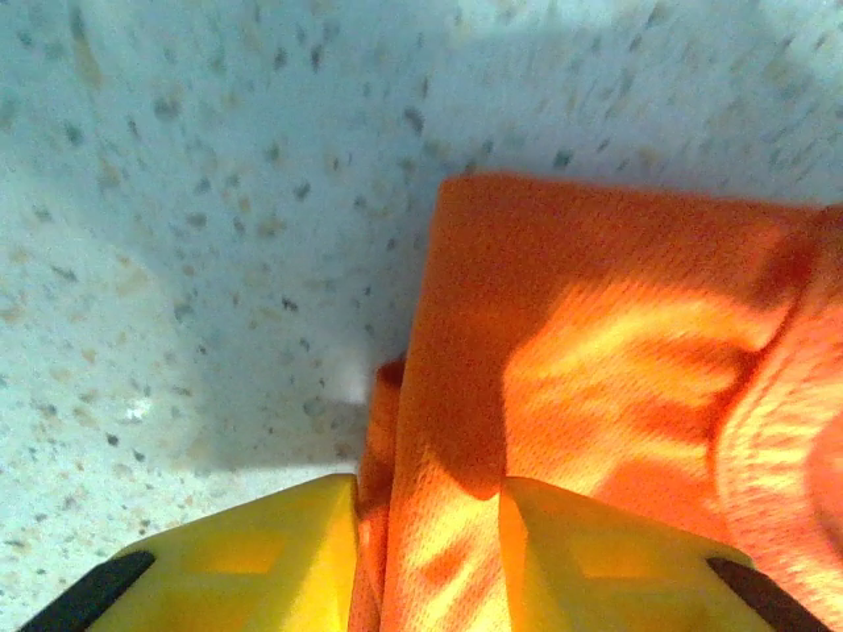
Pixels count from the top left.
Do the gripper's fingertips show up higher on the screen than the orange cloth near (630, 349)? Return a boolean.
False
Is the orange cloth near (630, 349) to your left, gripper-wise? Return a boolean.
False
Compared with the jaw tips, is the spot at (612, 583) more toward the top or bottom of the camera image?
Bottom
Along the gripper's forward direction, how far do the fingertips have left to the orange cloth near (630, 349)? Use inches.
0.5
